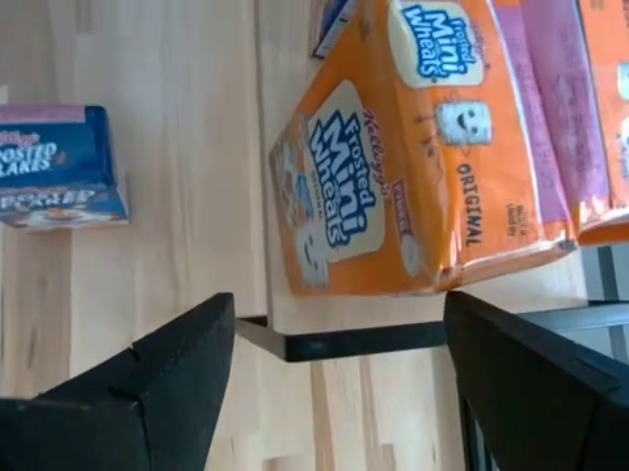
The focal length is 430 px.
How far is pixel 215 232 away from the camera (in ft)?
1.122

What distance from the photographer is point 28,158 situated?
0.193 metres

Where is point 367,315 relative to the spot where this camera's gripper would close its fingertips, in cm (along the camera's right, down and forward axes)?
(1.9, 2.2, 10.5)

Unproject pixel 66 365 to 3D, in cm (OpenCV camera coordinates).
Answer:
(-17.6, 9.3, 29.5)

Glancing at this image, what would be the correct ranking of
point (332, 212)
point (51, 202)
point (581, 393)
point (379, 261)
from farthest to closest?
point (51, 202)
point (332, 212)
point (379, 261)
point (581, 393)

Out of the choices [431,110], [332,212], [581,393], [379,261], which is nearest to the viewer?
[581,393]

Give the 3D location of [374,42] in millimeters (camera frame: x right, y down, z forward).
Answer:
(15, -47, 105)

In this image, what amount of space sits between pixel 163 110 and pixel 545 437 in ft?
1.126

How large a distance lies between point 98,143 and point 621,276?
1.957m

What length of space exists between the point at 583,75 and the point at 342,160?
0.066 metres

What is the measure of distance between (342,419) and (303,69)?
276mm

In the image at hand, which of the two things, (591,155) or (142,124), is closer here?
(591,155)

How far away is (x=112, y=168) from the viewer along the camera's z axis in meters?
0.215

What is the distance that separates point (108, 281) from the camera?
0.311 m

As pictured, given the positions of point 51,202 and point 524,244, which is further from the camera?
point 51,202

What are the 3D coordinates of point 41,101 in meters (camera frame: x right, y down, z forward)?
(-0.206, -0.101, 0.313)

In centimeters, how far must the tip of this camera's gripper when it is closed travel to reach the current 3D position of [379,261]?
1.7

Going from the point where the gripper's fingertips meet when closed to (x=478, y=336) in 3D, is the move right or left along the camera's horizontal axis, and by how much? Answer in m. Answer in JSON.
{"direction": "right", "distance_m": 0.026}

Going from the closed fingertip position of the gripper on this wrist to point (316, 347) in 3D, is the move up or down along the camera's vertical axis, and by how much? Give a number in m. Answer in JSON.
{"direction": "down", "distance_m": 0.026}

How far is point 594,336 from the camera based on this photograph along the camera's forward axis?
1578 mm

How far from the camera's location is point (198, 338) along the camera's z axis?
0.079 metres

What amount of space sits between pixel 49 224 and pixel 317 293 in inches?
8.32

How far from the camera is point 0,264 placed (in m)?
0.290

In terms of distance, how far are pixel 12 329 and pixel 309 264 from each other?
0.246 m

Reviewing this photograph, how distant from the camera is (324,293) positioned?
157 millimetres

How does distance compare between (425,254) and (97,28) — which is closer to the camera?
(425,254)

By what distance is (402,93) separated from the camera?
9.7 centimetres
